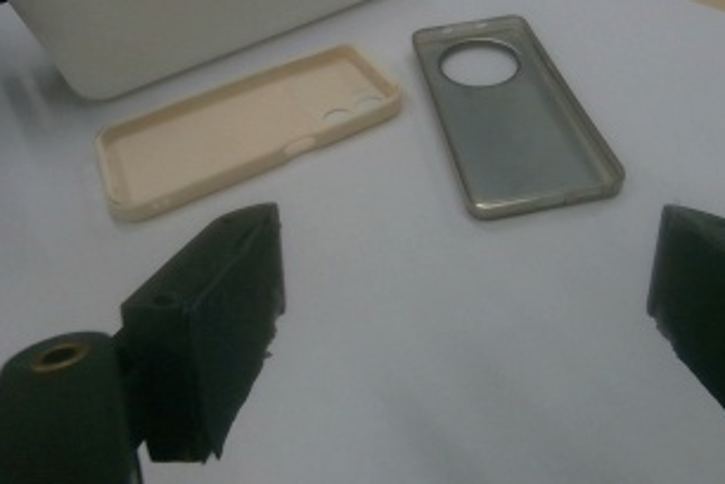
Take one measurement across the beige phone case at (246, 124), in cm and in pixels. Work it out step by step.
Real span: about 16.7 cm
Opposite edges: (105, 182), (380, 71)
Span in pixels = sqrt((380 - 105)^2 + (182 - 71)^2) = 297 px
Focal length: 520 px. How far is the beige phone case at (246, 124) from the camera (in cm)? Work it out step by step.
Distance = focal length * real span / span in pixels = 520 * 16.7 / 297 = 29.2 cm
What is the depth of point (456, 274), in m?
0.223
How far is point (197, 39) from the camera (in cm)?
33.9
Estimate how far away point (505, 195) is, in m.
0.253
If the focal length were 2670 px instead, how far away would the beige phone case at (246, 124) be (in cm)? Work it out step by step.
Distance = focal length * real span / span in pixels = 2670 * 16.7 / 297 = 150.1 cm
